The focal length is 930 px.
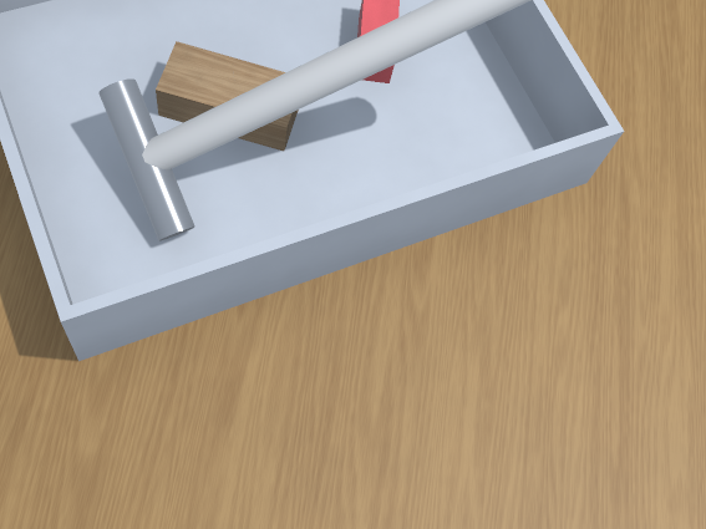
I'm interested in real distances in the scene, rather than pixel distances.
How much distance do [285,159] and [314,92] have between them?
115 mm

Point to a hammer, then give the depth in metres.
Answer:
[300,86], 0.585 metres

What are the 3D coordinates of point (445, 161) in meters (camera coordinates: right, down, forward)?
(0.070, -0.079, 0.711)

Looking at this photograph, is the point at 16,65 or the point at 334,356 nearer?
the point at 334,356

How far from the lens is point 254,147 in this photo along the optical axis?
69.5cm

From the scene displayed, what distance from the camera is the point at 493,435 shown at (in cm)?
63.0

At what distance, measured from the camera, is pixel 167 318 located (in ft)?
2.007

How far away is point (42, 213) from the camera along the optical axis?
25.68 inches

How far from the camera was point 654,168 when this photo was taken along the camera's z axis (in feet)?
2.413

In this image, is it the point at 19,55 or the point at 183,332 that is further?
the point at 19,55

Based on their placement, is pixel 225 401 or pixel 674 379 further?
pixel 674 379

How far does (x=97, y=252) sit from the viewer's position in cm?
64.5

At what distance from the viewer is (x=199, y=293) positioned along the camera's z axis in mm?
597

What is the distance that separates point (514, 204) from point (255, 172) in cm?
19.5

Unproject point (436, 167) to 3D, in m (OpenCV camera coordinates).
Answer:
(0.064, -0.074, 0.708)

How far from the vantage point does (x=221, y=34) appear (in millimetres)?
733

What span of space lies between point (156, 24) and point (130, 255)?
20.1 cm

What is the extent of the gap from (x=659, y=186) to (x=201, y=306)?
0.370 m
